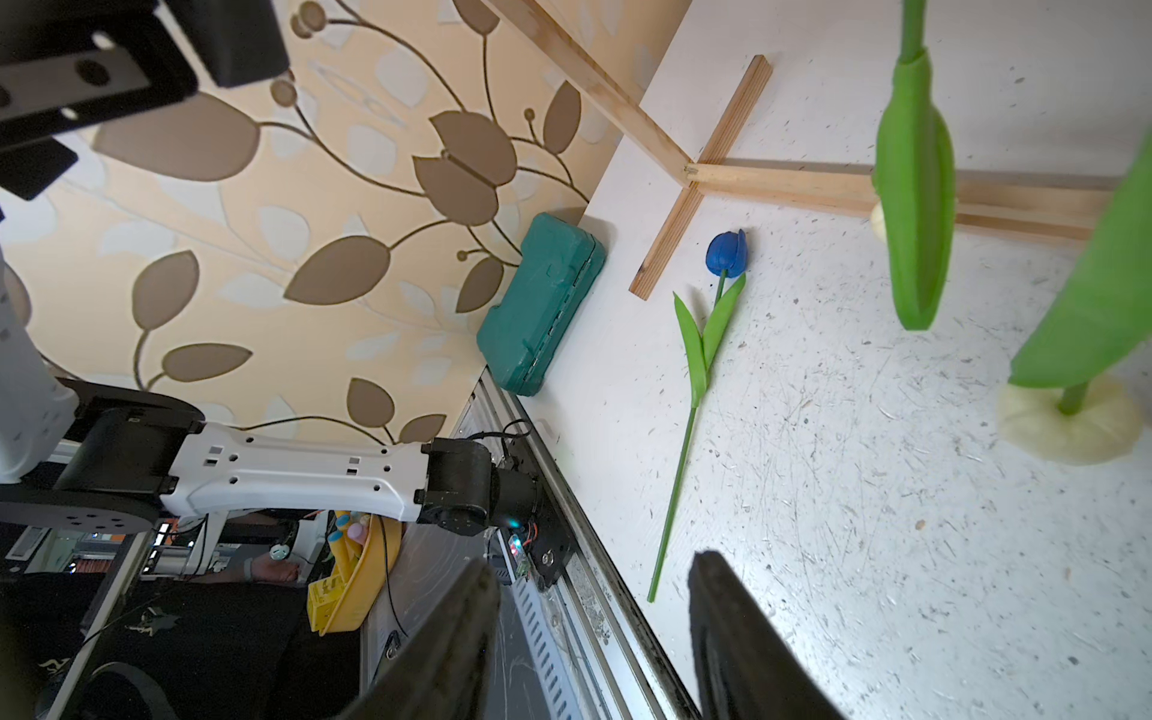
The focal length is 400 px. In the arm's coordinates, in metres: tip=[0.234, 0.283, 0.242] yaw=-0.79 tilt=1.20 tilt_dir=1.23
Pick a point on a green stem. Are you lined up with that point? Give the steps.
Green stem: pixel (674, 498)
Going straight down, the gripper lands at: (893, 600)
Error right in the picture: about -0.144 m
Error up in the picture: about 0.075 m
Picture right, in the arm's axes = (cos(yaw), sin(yaw)) = (cos(-0.79), sin(-0.79)) = (0.704, -0.710)
Picture up, in the arm's axes = (-sin(yaw), cos(yaw)) = (0.710, 0.704)
Move = error right * picture right + error up * picture up = -0.144 * (0.704, -0.710) + 0.075 * (0.710, 0.704) = (-0.048, 0.155) m
Goal = tip + move = (0.234, 0.283) + (-0.048, 0.155) = (0.186, 0.438) m
Distance to move = sqrt((-0.048)^2 + 0.155^2) = 0.162 m
Lined up (within 0.02 m)? 0.162 >= 0.02, so no
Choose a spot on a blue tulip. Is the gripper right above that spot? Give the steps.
Blue tulip: pixel (726, 258)
Going straight down, the gripper lands at: (893, 600)
Error right in the picture: about -0.041 m
Error up in the picture: about 0.255 m
Picture right, in the arm's axes = (cos(yaw), sin(yaw)) = (cos(-0.79), sin(-0.79)) = (0.704, -0.710)
Picture up, in the arm's axes = (-sin(yaw), cos(yaw)) = (0.710, 0.704)
Move = error right * picture right + error up * picture up = -0.041 * (0.704, -0.710) + 0.255 * (0.710, 0.704) = (0.152, 0.209) m
Goal = tip + move = (0.234, 0.283) + (0.152, 0.209) = (0.386, 0.492) m
Distance to move = sqrt(0.152^2 + 0.209^2) = 0.258 m
Lined up (within 0.02 m)? 0.258 >= 0.02, so no
